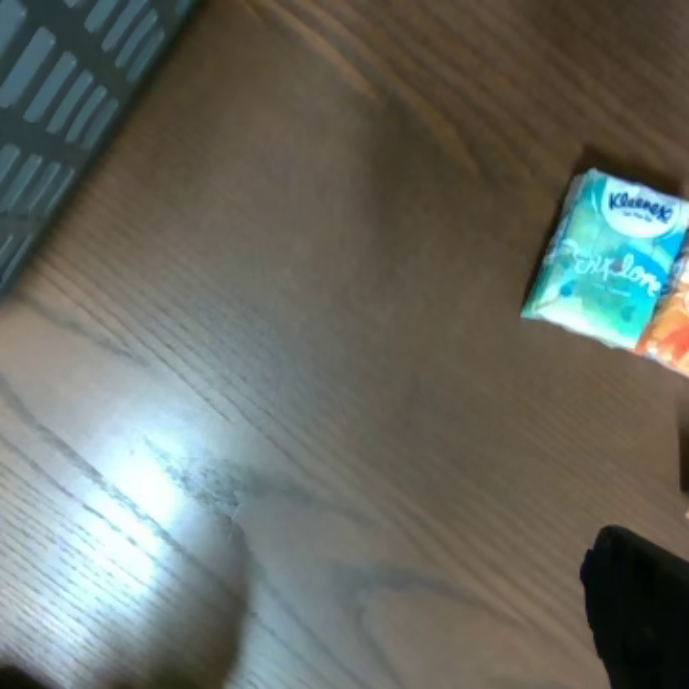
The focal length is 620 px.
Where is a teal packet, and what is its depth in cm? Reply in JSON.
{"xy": [603, 276], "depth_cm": 28.8}
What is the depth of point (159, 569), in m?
0.35
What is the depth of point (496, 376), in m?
0.33
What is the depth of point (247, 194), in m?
0.32
